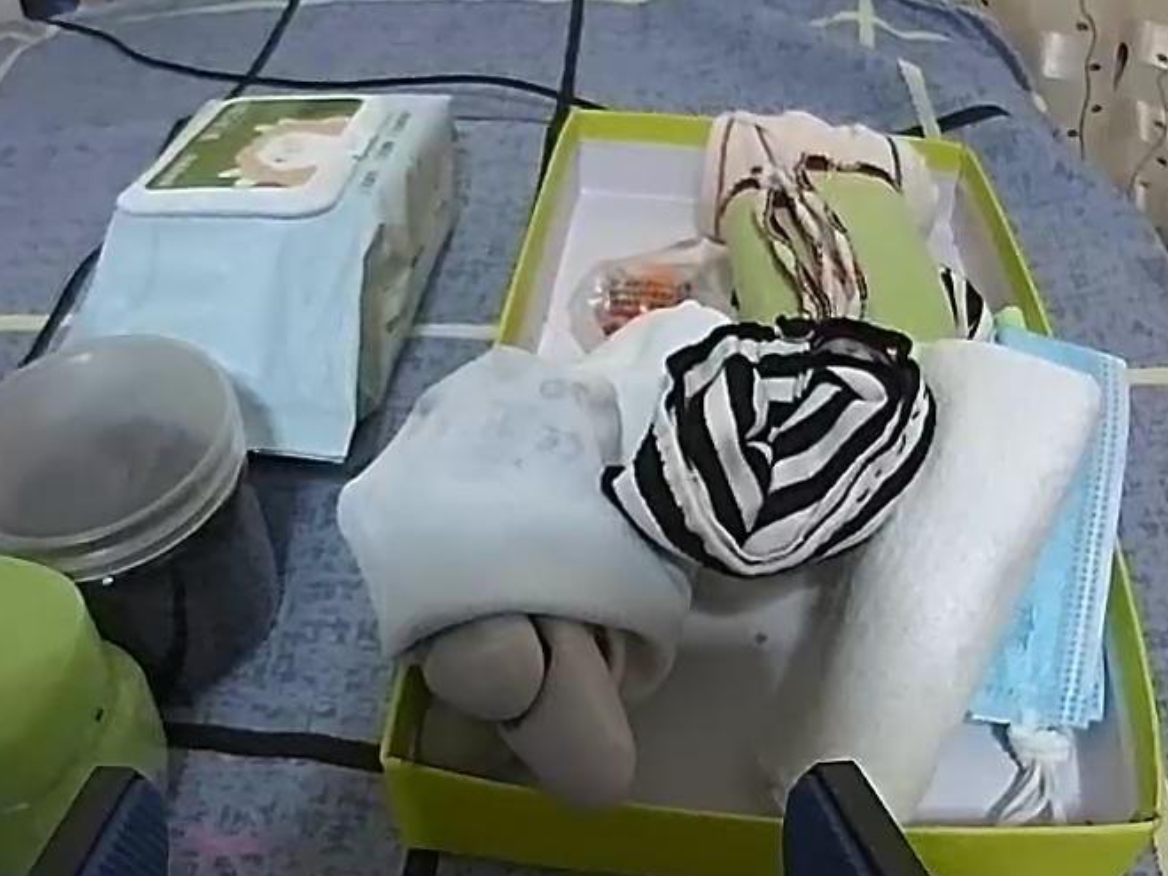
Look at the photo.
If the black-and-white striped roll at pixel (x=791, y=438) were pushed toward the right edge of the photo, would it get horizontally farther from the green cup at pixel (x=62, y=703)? yes
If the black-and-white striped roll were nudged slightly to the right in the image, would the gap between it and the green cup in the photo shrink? no
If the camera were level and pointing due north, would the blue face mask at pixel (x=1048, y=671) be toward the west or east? east
